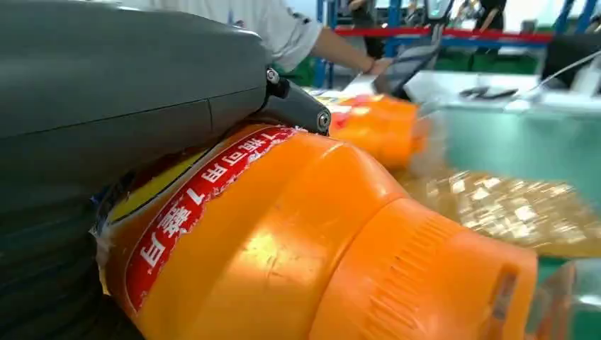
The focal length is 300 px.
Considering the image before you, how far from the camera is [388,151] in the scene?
29.0 centimetres

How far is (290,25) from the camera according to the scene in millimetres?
821

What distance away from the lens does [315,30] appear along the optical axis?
2.746ft

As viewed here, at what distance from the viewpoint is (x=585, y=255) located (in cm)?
22.7

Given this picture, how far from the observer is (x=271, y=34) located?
82.0 cm

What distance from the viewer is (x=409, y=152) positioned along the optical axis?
293 mm
